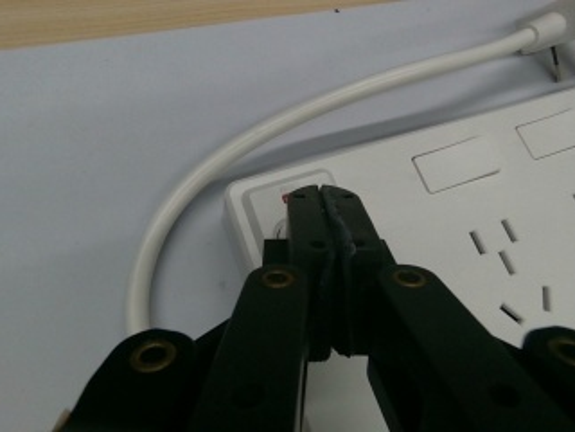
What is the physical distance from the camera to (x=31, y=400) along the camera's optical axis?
11.4 centimetres

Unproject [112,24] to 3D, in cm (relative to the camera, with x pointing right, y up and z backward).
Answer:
(-8.4, 9.2, -18.7)

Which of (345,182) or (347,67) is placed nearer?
(345,182)

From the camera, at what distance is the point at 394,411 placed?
7.0cm

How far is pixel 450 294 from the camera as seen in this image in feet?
0.228

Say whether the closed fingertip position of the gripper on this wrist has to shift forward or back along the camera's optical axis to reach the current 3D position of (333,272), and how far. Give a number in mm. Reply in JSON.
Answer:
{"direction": "back", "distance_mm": 28}

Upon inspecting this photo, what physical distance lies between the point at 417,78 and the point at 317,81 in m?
0.043

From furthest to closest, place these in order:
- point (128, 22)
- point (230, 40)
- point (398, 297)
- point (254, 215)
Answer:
point (128, 22), point (230, 40), point (254, 215), point (398, 297)

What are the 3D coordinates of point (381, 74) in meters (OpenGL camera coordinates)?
(0.034, 0.051, -0.139)

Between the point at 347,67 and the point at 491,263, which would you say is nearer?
the point at 491,263

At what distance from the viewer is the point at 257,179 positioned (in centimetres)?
12.0

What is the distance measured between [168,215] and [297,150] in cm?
5.6

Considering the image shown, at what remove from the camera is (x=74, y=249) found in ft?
0.427

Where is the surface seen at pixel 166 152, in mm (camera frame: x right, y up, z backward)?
(-45, 24, -146)

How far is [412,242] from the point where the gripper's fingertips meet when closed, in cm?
2.9

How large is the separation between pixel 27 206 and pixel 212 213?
6.2cm

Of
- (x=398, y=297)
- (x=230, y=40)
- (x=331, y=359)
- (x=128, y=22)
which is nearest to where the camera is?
(x=398, y=297)

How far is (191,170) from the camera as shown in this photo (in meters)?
0.145

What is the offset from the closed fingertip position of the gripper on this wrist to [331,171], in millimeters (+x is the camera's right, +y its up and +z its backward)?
(2, 16, -12)

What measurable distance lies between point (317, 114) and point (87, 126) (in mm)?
85

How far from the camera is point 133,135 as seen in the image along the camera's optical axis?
14.6cm

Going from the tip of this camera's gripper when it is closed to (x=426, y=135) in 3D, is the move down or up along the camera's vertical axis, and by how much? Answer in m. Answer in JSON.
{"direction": "up", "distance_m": 0.030}

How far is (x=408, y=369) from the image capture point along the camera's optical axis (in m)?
0.063

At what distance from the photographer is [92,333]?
12.2 centimetres

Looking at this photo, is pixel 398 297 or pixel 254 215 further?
pixel 254 215

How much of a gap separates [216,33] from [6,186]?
0.101 metres
